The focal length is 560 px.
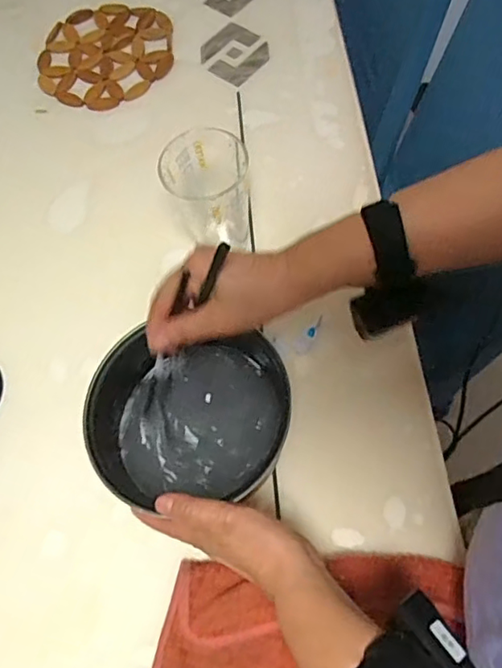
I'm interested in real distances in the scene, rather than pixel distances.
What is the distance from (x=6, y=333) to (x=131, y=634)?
329 mm

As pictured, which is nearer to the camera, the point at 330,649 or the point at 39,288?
the point at 330,649

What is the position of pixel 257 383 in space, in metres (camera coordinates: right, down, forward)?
(0.007, 0.041, 0.533)

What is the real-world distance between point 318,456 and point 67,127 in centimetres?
54.8

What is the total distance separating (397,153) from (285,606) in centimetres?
77.6

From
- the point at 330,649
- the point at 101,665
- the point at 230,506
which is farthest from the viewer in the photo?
the point at 101,665

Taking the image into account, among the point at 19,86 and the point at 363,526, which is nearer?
the point at 363,526

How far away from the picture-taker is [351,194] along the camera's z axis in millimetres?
662

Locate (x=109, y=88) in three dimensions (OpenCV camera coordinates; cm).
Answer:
(-20.1, -35.6, 76.3)

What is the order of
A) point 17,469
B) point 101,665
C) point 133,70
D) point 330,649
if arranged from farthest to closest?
point 133,70 → point 17,469 → point 101,665 → point 330,649

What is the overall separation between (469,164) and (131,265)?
1.376 feet

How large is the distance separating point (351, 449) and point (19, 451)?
1.058ft

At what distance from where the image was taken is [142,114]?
29.27 inches

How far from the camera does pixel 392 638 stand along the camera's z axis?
374mm

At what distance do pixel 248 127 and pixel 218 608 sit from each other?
1.788 ft

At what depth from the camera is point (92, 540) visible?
0.53 metres

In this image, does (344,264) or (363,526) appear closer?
(344,264)

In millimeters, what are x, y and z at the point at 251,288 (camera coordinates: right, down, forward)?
(1, -35, 388)

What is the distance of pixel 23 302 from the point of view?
2.120 ft

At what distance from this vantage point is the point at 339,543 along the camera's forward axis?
0.51 metres

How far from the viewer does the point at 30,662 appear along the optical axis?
51.0 centimetres

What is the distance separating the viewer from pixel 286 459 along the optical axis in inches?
21.52

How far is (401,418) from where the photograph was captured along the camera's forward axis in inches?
21.69
